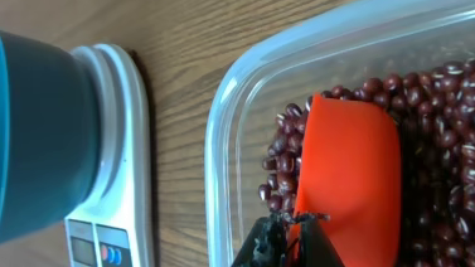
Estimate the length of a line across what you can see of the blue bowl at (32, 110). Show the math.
True span ≈ 13.7 cm
Edge pixels: (32, 40), (32, 231)
Span in pixels = 231 - 40 = 191 px
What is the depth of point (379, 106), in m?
0.154
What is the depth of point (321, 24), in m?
0.119
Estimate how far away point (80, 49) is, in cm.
34.9
